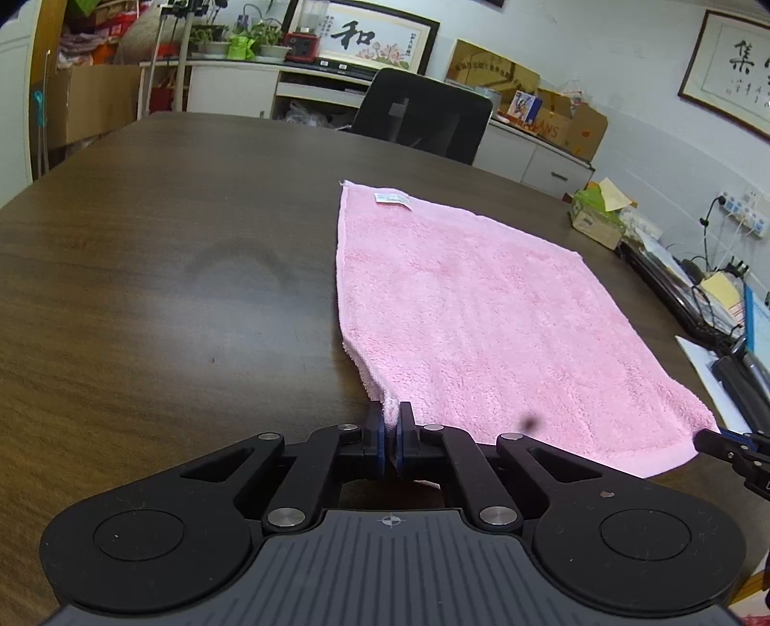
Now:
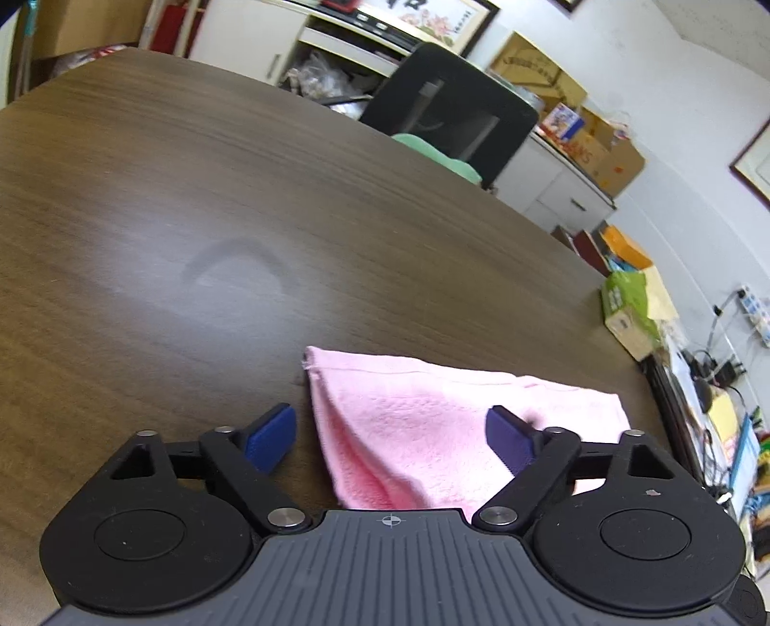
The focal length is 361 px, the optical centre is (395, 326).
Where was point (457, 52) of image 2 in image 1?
[414, 71]
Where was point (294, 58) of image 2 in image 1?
[276, 112]
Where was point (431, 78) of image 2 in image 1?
[397, 99]
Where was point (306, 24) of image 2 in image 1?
[279, 80]
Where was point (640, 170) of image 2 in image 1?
[605, 128]
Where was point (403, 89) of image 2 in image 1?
[374, 114]
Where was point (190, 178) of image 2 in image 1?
[246, 163]
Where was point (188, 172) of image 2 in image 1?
[244, 161]
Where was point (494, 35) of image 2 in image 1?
[442, 48]
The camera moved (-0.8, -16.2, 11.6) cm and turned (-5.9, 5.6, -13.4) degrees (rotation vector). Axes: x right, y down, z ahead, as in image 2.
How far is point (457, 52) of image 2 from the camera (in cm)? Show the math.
In image 1: (414, 71)
Lens distortion: too large to triangulate
Estimated depth ~ 142.2 cm
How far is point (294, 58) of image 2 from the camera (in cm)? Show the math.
In image 1: (276, 112)
Lens distortion: too large to triangulate
Estimated depth ~ 106.0 cm
